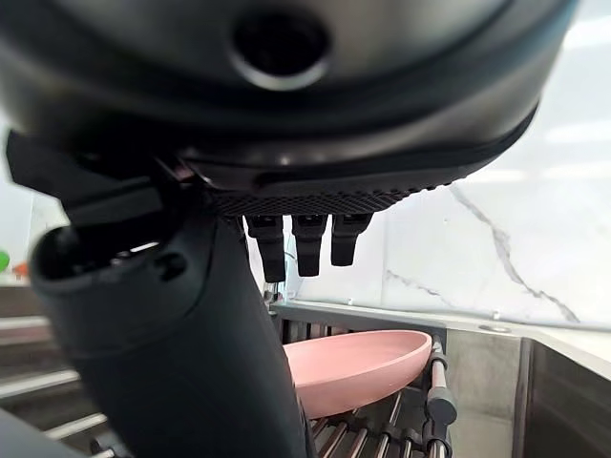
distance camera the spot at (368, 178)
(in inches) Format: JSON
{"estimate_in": 2.7}
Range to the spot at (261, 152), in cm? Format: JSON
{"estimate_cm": 5.8}
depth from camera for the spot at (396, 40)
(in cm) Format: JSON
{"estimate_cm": 4.5}
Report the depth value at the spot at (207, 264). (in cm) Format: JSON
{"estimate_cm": 6.0}
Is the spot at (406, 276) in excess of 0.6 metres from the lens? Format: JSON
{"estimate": false}
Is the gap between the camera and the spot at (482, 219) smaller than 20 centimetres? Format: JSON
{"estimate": false}
